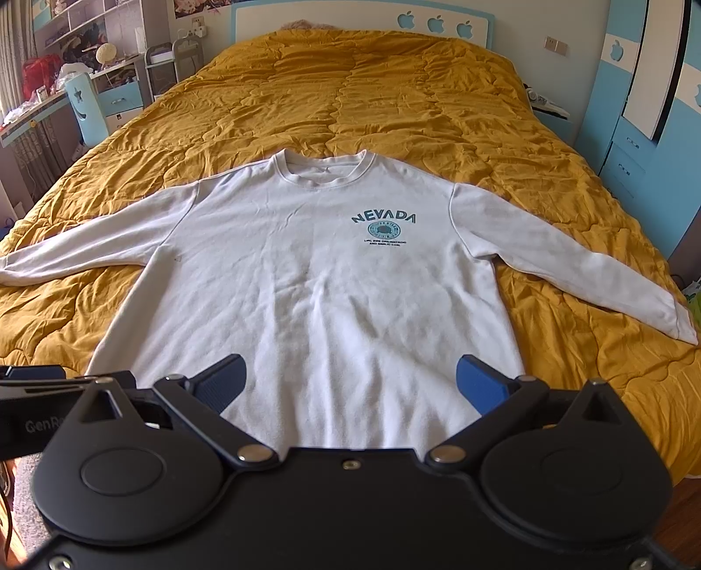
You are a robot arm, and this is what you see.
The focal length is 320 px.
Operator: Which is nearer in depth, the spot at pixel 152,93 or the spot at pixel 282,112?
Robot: spot at pixel 282,112
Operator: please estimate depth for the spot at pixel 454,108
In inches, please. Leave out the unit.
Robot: 38.4
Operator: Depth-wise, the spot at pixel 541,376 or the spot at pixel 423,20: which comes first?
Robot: spot at pixel 541,376
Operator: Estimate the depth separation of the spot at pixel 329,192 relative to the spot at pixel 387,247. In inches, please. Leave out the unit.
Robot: 3.8
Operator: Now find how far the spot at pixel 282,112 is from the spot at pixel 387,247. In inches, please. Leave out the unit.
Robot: 27.3
